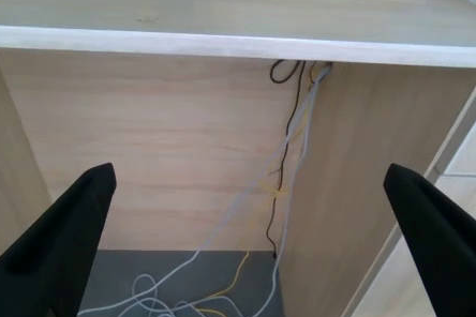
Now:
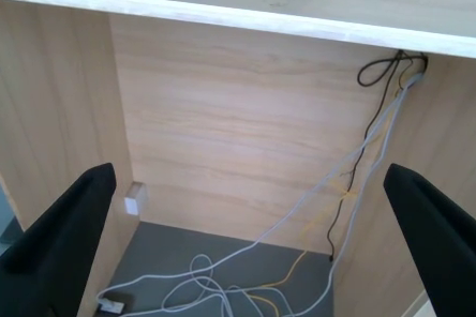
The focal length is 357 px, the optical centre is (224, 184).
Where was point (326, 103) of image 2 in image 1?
[243, 104]
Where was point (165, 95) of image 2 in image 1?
[71, 115]
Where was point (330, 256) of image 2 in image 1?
[273, 253]
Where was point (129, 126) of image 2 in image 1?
[37, 153]
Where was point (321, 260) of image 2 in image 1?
[264, 259]
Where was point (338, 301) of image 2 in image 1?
[286, 297]
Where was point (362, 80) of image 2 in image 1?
[275, 78]
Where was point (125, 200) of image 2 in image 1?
hidden
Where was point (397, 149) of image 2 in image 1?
[317, 142]
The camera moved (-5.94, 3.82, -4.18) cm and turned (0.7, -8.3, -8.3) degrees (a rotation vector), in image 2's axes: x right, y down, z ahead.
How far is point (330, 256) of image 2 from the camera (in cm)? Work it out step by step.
Same point in image 1: (273, 253)
Lens distortion: small
Corrected for the turn = (273, 253) rotated by (-0.7, 8.3, 8.3) degrees = (316, 270)
Parallax in x = 316 − 330 = -14 px
Pixels from centre = 316 − 224 = 92 px
Depth = (focal length × move right − pixels from centre × move ahead) ÷ parallax = (357 × (-5.94) − 92 × (-4.18)) ÷ (-14) = (-2120.58 − (-384.56)) ÷ (-14) = -1736.02 ÷ (-14) = 124.0 cm
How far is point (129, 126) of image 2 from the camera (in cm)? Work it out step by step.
Same point in image 1: (37, 153)
Lens distortion: small
Corrected for the turn = (37, 153) rotated by (-0.7, 8.3, 8.3) degrees = (104, 138)
Parallax in x = 104 − 129 = -25 px
Pixels from centre = 104 − 224 = -120 px
Depth = (focal length × move right − pixels from centre × move ahead) ÷ parallax = (357 × (-5.94) − (-120) × (-4.18)) ÷ (-25) = (-2120.58 − 501.6) ÷ (-25) = -2622.18 ÷ (-25) = 104.9 cm
